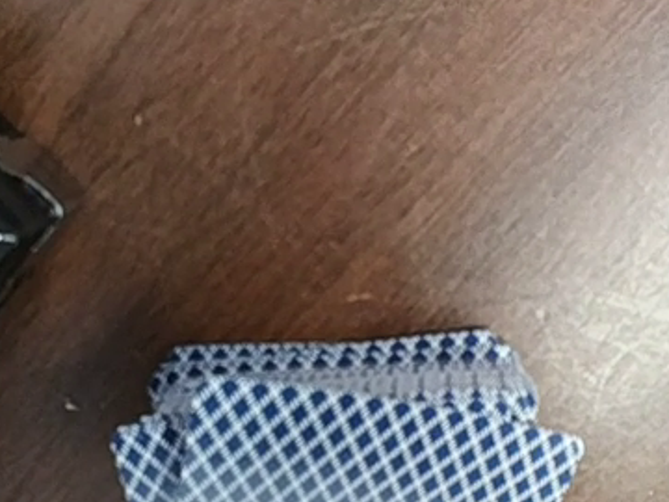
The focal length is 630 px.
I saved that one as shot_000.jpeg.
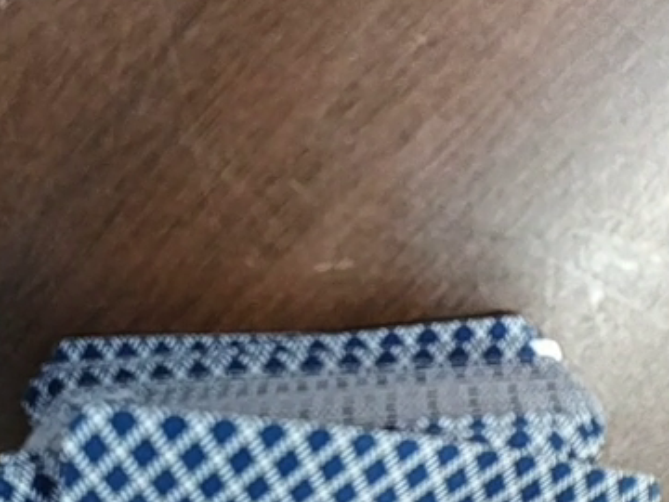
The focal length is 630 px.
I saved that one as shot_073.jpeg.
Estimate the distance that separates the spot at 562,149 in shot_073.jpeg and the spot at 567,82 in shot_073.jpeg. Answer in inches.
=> Approximately 0.3 inches
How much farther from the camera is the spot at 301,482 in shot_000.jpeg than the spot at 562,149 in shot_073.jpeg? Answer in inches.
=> 0.9 inches
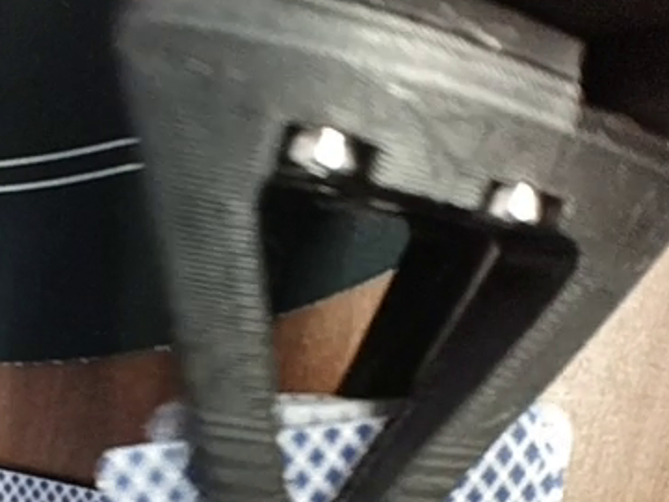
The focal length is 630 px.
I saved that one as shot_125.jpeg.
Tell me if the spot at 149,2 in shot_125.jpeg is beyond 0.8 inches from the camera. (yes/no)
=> Yes
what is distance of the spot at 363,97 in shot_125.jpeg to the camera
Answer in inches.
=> Approximately 2.1 inches
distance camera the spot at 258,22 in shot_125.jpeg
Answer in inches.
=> Approximately 2.0 inches
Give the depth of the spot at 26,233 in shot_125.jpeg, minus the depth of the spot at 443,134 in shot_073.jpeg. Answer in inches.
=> 3.2 inches
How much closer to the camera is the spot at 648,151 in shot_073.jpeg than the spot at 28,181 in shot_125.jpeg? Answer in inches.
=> 3.1 inches
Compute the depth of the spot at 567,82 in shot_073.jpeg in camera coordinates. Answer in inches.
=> Approximately 2.6 inches
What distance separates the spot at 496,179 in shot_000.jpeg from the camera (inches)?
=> Approximately 4.0 inches
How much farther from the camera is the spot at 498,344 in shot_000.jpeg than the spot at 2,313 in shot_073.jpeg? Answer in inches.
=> 1.5 inches
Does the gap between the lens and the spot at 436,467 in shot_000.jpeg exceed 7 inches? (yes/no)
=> No
